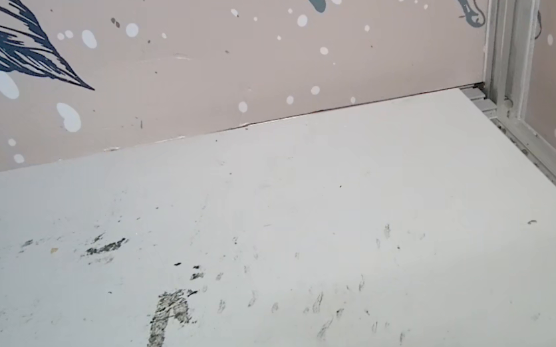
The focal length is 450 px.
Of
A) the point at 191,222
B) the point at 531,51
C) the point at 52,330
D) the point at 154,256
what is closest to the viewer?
the point at 52,330

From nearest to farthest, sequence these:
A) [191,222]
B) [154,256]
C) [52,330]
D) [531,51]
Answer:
[52,330], [154,256], [191,222], [531,51]

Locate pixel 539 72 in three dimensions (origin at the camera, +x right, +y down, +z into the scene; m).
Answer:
(0.277, -0.102, 0.433)

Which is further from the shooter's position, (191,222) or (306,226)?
(191,222)

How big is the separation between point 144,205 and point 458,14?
1.170 ft

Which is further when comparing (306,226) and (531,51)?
(531,51)

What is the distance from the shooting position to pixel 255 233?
1.097 ft

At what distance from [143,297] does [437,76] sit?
0.37m

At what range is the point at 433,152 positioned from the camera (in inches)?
14.65

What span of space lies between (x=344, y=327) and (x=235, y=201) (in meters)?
0.15

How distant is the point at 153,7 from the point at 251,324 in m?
0.31

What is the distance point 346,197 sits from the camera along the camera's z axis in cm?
34.6

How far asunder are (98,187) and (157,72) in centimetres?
12.6

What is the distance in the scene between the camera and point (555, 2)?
0.39m

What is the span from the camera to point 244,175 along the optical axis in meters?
0.40

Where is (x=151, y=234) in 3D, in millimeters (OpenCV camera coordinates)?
(-88, 43, 357)

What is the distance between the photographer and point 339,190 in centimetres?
35.6

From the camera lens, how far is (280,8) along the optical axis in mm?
460

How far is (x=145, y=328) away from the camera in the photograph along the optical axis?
28.4 centimetres

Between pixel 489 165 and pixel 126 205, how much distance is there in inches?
11.63

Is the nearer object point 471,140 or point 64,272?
point 64,272

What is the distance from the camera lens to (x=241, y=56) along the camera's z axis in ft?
1.58

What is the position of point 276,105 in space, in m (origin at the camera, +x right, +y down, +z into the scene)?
(0.004, -0.069, 0.505)
